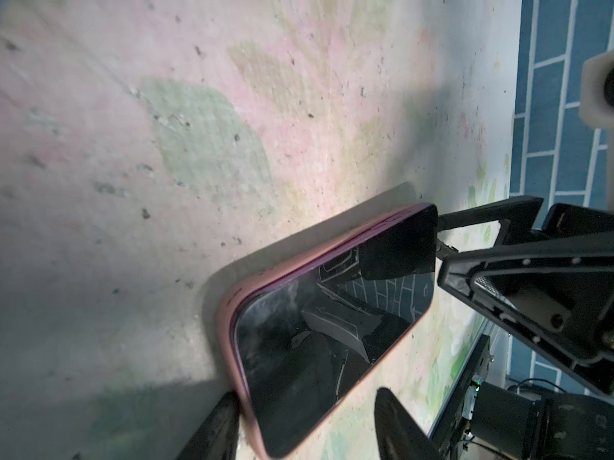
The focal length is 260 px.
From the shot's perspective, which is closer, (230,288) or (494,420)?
(230,288)

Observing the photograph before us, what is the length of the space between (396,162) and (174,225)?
134 millimetres

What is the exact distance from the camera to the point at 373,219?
147 millimetres

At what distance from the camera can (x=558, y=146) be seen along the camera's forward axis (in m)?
0.423

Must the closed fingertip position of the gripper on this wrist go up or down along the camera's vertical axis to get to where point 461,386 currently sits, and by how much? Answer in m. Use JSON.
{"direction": "down", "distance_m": 0.118}

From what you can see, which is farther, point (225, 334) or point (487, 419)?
point (487, 419)

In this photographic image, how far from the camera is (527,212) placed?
160 mm

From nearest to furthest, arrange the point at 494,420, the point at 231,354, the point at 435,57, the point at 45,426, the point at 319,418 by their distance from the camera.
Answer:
the point at 45,426 < the point at 231,354 < the point at 319,418 < the point at 435,57 < the point at 494,420

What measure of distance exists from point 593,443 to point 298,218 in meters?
0.340

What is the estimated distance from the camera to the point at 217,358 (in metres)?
0.087

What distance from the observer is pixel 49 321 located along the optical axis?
58 mm

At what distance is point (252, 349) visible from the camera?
8.8cm

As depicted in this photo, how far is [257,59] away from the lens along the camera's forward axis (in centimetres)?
9.3

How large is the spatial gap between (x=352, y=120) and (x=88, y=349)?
129 mm

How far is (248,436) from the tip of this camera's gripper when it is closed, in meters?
0.031

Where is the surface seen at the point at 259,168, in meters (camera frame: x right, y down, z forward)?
(-0.017, -0.020, 0.096)

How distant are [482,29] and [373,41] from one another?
196mm

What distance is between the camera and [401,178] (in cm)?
17.1

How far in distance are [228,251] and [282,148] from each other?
0.043 metres

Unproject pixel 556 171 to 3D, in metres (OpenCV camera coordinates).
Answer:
(0.408, -0.088, 0.432)

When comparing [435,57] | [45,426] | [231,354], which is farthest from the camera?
[435,57]

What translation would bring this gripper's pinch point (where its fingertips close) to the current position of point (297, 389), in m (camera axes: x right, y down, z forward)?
(-0.003, 0.003, 0.012)

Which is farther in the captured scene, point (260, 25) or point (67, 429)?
point (260, 25)

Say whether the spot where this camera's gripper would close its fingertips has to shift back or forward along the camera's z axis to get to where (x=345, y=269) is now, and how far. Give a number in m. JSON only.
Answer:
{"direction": "forward", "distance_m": 0.030}

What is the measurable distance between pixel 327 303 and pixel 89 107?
97 millimetres

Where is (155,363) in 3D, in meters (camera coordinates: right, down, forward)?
(-0.045, 0.037, 0.073)

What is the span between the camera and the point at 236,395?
8.7cm
